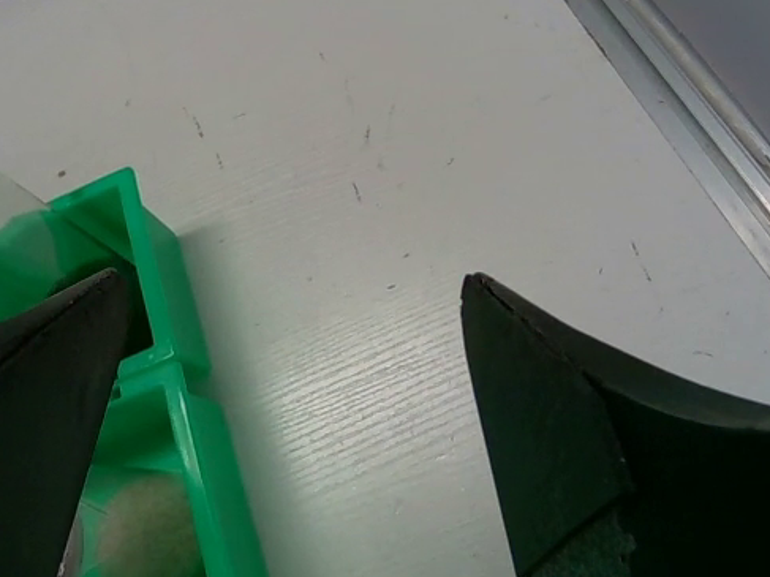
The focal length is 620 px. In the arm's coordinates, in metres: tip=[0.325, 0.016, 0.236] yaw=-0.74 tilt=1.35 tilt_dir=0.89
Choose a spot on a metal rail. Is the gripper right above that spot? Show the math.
Metal rail: pixel (652, 67)
Going straight down, the gripper lands at: (404, 419)
Gap right in the picture ≈ 0.180 m
Gap up in the picture ≈ 0.231 m
Picture right, in the arm's axes = (cos(yaw), sin(yaw)) = (cos(-0.74), sin(-0.74)) = (0.738, -0.674)
Picture up, in the arm's axes = (-sin(yaw), cos(yaw)) = (0.674, 0.738)
Move = gap right × picture right + gap up × picture up = 0.180 × (0.738, -0.674) + 0.231 × (0.674, 0.738) = (0.289, 0.049) m
New position = tip + move = (0.325, 0.016) + (0.289, 0.049) = (0.614, 0.065) m
Distance to move = √(0.289² + 0.049²) = 0.293 m
Lined up (within 0.02 m)? 0.293 ≥ 0.02, so no
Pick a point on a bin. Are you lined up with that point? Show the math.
Bin: pixel (169, 305)
Going straight down, the gripper lands at: (404, 419)
Gap right in the picture ≈ -0.114 m
Gap up in the picture ≈ 0.051 m
Picture right, in the arm's axes = (cos(yaw), sin(yaw)) = (cos(-0.74), sin(-0.74)) = (0.738, -0.674)
Picture up, in the arm's axes = (-sin(yaw), cos(yaw)) = (0.674, 0.738)
Move = gap right × picture right + gap up × picture up = -0.114 × (0.738, -0.674) + 0.051 × (0.674, 0.738) = (-0.050, 0.114) m
New position = tip + move = (0.325, 0.016) + (-0.050, 0.114) = (0.275, 0.130) m
Distance to move = √((-0.050)² + 0.114²) = 0.124 m
Lined up (within 0.02 m)? 0.124 ≥ 0.02, so no
